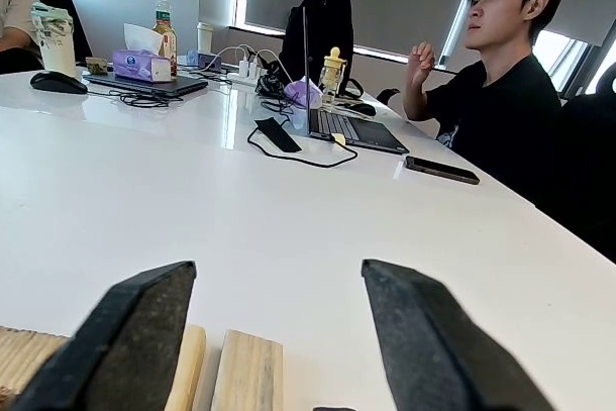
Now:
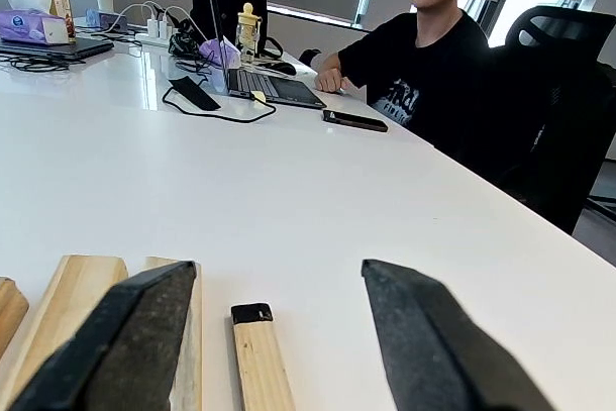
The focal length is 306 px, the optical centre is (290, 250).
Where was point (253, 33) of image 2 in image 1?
[337, 75]
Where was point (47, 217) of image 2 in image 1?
[135, 263]
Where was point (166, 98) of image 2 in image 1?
[251, 138]
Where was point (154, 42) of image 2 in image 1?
[242, 81]
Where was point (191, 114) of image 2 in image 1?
[273, 156]
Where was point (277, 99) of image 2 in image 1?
[357, 142]
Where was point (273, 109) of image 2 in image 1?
[354, 154]
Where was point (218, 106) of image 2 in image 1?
[299, 149]
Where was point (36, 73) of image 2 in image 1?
[140, 108]
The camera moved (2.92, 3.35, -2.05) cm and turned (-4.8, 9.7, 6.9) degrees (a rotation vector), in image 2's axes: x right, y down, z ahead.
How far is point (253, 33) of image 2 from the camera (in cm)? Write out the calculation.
Same point in image 1: (337, 75)
Lens distortion: small
With the camera's turn undone = (337, 75) rotated by (4.8, -9.7, -6.9) degrees = (262, 39)
Shift in x = 262 - 253 = 9 px, too small to triangulate
Depth by eye ≈ 104.2 cm
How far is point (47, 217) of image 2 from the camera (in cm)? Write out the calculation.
Same point in image 1: (135, 263)
Lens distortion: small
With the camera's turn undone = (135, 263) rotated by (4.8, -9.7, -6.9) degrees = (65, 261)
Shift in y = 261 - 217 = 44 px
Pixels from centre = 261 - 250 = 11 px
Depth = (focal length · move down - pixels from centre · move ahead) / shift = (306 · 3.35 - 11 · (-2.05)) / 44 = (1025.1 - (-22.55)) / 44 = 1047.65 / 44 = 23.8 cm
